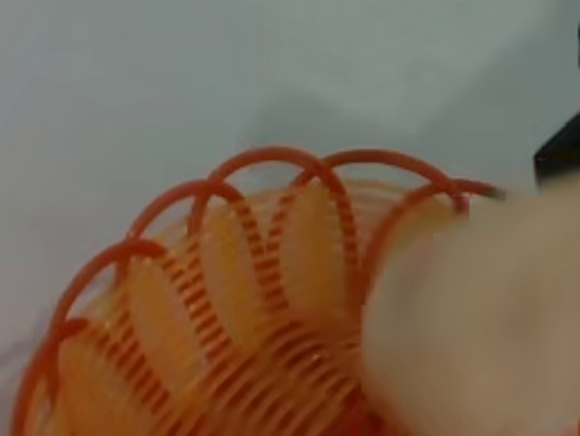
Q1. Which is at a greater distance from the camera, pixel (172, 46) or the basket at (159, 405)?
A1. Pixel (172, 46)

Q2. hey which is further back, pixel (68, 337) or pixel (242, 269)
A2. Pixel (242, 269)

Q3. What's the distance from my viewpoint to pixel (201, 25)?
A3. 455 mm

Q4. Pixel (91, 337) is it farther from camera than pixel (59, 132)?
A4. No

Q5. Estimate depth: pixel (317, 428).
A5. 334 mm

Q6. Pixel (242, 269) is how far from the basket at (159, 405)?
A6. 42 mm

